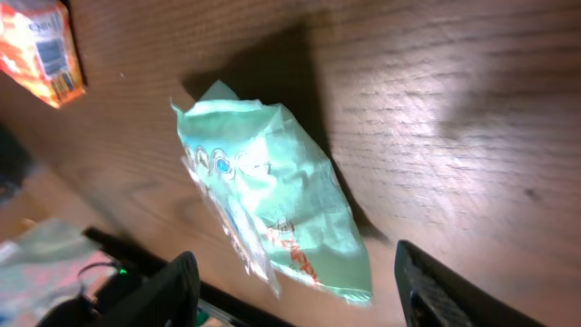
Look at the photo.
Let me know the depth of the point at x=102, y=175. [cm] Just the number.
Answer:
33.4
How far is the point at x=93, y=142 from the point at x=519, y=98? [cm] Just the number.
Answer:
31.7
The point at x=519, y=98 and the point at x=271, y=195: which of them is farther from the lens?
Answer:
point at x=271, y=195
